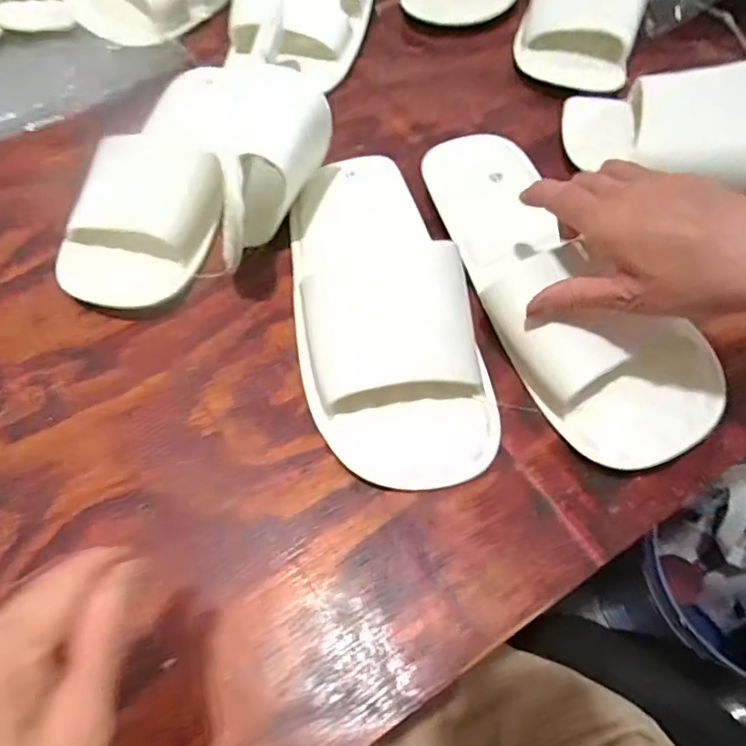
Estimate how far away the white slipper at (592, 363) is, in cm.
38.8
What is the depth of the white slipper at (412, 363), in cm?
38.8
